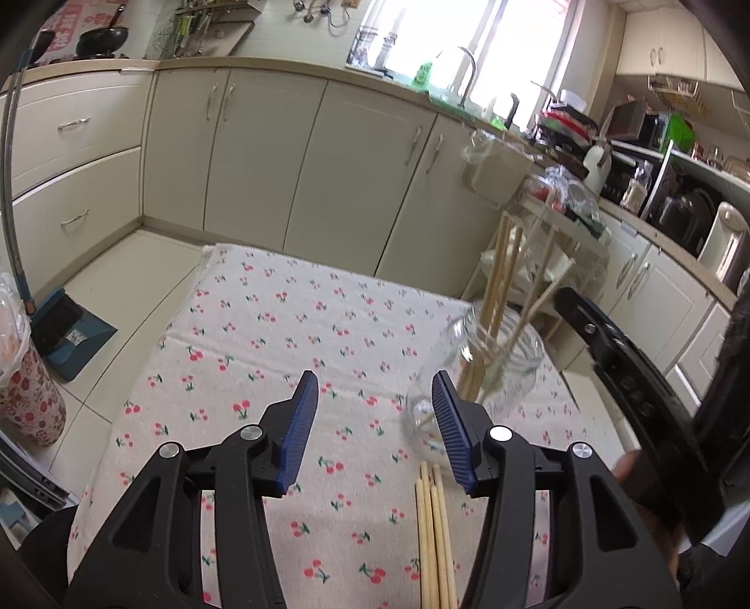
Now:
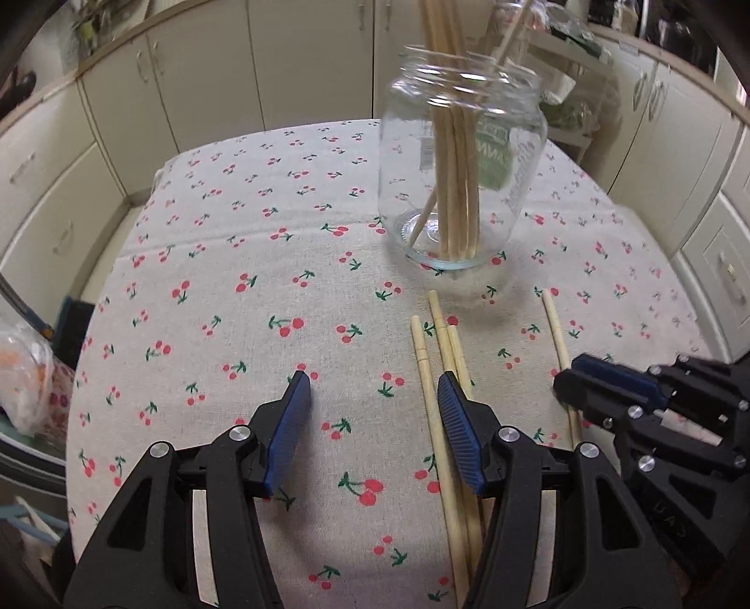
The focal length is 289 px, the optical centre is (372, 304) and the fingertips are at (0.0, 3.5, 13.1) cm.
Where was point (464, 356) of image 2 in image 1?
[446, 506]
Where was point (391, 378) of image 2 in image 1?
[396, 512]
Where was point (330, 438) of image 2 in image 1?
[356, 542]
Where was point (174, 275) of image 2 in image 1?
[234, 390]
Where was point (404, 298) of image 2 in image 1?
[409, 463]
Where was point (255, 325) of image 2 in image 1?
[308, 461]
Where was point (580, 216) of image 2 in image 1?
[538, 409]
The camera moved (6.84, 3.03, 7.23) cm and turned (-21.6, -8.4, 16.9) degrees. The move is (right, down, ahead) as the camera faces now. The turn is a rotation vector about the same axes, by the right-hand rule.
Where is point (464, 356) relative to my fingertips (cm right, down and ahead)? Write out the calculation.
Match in image 1: (446, 506)
Lens distortion: too large to triangulate
Depth ≈ 13.6 cm
Right of the camera ≈ 4.5 cm
Down from the camera ≈ 2.5 cm
From the fingertips = (right, down, depth) − fingertips = (4.5, 2.5, 13.6) − (0.0, 3.5, 13.1) = (4.5, -1.0, 0.5) cm
Between the fingers? maybe
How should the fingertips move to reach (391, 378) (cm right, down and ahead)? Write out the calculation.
Match in image 1: (396, 512)
Lens distortion: too large to triangulate
Depth ≈ 13.0 cm
Right of the camera = (x − centre x) × depth / focal length = (391 − 372) × 13.0 / 289 = 0.9 cm
Down from the camera = (y − centre y) × depth / focal length = (378 − 304) × 13.0 / 289 = 3.3 cm
From the fingertips = (right, down, depth) − fingertips = (0.9, 3.3, 13.0) − (0.0, 3.5, 13.1) = (0.9, -0.2, -0.1) cm
Between the fingers? yes
